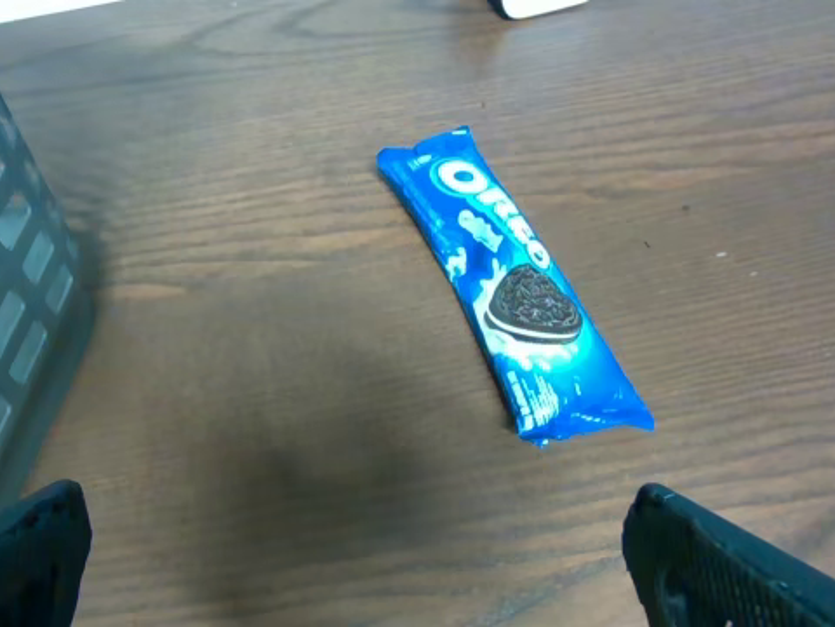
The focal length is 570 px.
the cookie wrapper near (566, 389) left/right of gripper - Right.
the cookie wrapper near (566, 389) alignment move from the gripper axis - Right 9.2 centimeters and down 6.3 centimeters.
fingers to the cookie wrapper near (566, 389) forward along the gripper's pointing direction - 13.3 centimeters.
